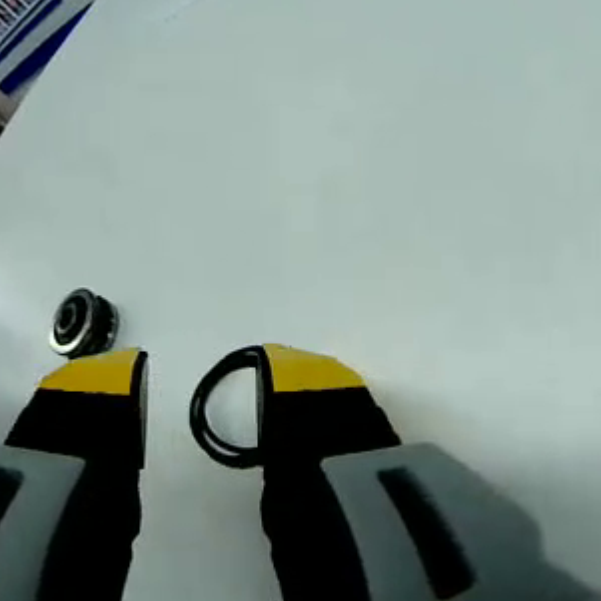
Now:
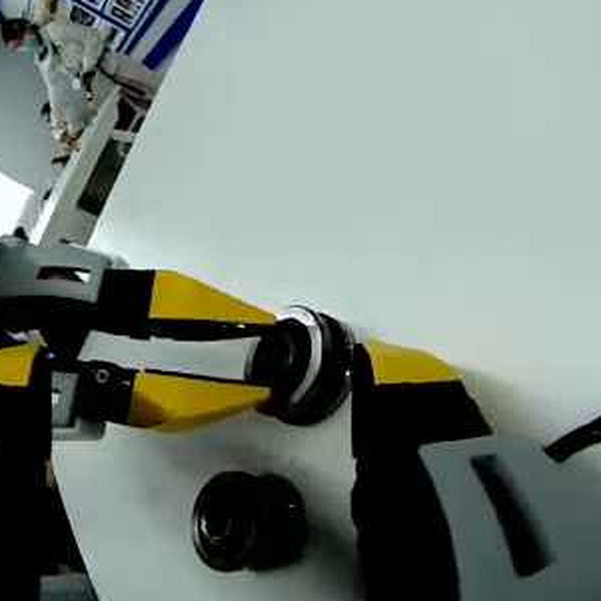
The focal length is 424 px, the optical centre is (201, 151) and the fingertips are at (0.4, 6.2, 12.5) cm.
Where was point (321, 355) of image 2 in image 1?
[93, 316]
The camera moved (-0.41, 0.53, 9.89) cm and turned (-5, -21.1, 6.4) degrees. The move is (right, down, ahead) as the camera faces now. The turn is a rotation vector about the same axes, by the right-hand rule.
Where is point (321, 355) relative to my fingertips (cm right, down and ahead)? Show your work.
In image 1: (93, 316)
Lens distortion: noticeable, but triangulation still works here
With the camera's turn undone = (93, 316) rotated by (5, 21.1, -6.4) degrees = (268, 274)
Disparity in y = 274 - 355 = -81 px
Pixels from centre = 274 - 151 = 123 px
Depth = (focal length · move down - pixels from centre · move ahead) / disparity = (424 · 0.53 - 123 · 9.89) / (-81) = (224.72 - 1216.47) / (-81) = -991.75 / (-81) = 12.2 cm
Right of the camera ≈ 3.9 cm
Down from the camera ≈ 6.6 cm
Offset = (right, down, depth) - fingertips = (3.9, 6.6, 12.2) - (0.4, 6.2, 12.5) = (3.5, 0.4, -0.3) cm
Between the fingers? maybe
